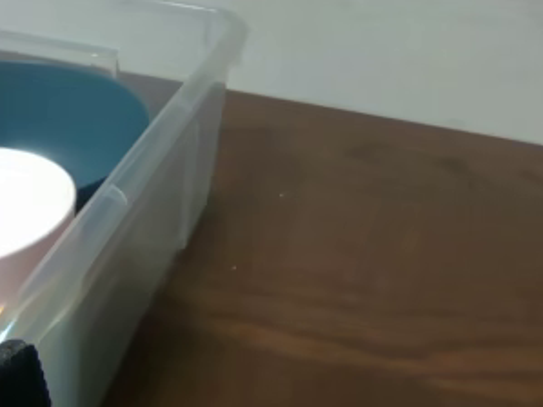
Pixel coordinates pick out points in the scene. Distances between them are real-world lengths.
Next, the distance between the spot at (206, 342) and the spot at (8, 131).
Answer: Around 0.182 metres
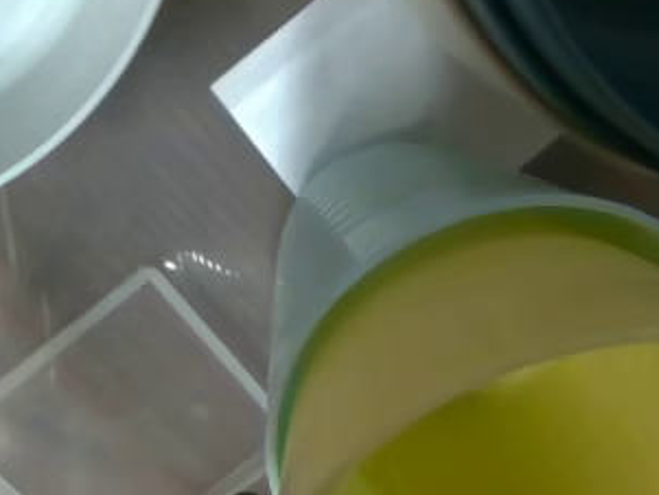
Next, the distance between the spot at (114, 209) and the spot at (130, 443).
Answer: Around 0.070 metres
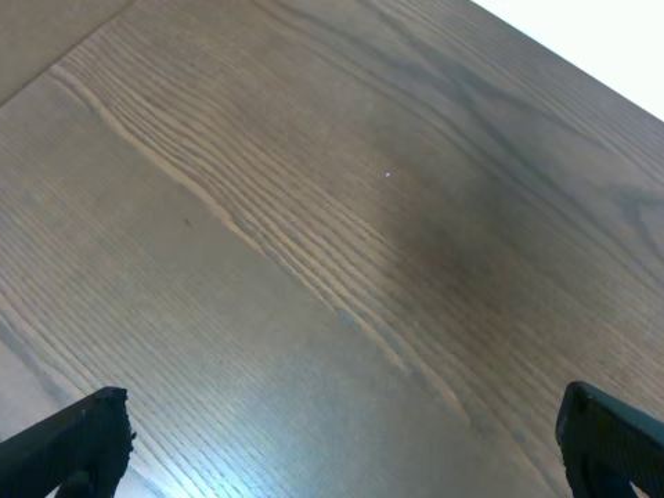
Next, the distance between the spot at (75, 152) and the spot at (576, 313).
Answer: Around 0.474 metres
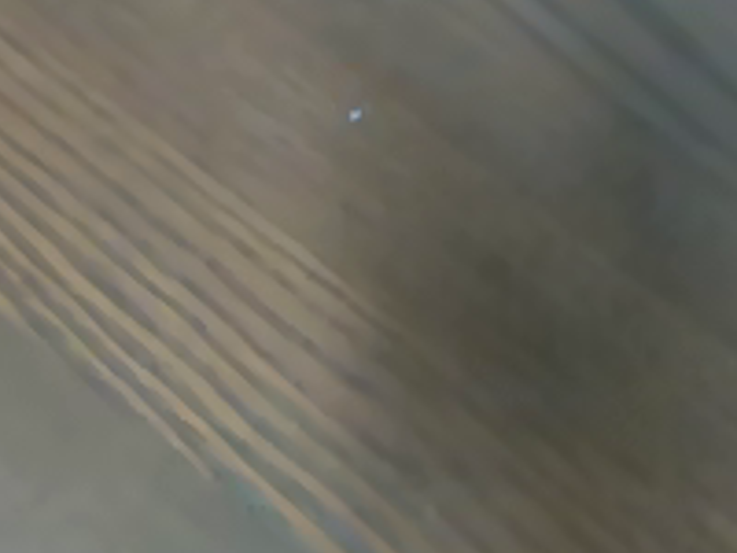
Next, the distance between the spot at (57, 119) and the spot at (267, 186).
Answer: Around 0.076 metres
